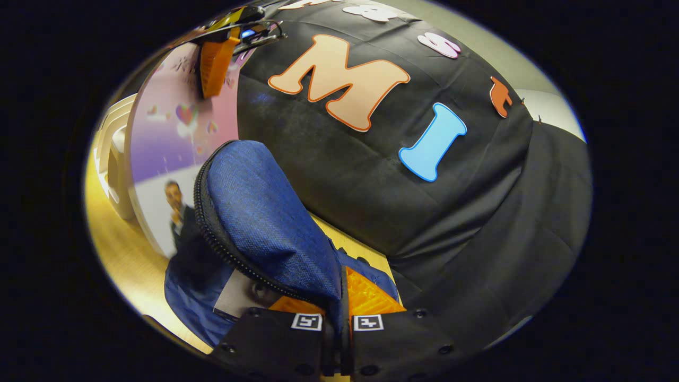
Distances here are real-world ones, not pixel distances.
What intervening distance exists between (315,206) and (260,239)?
473mm

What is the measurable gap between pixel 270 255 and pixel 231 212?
3.2 centimetres

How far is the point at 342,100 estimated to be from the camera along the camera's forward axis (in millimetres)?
431

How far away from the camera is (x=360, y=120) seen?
45.4 cm

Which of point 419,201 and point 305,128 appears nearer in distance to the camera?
point 305,128

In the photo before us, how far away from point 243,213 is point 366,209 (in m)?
0.49

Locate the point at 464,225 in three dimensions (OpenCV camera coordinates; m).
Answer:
(0.541, 0.147, 0.579)

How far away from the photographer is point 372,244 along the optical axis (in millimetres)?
599

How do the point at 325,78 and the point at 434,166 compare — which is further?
the point at 434,166

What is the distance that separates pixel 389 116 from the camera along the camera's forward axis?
1.470 feet

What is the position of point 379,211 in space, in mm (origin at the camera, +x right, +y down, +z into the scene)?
(129, 63, 547)

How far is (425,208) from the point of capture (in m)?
0.54

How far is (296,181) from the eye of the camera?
521 millimetres

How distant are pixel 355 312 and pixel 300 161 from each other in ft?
1.59

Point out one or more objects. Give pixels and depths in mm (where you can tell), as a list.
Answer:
- grey-white rectangle (233, 300)
- schoolbag (254, 223): 77 mm
- bookshelf (111, 159)

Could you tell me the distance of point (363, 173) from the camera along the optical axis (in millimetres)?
507

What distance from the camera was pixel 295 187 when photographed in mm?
526

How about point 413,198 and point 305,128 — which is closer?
point 305,128
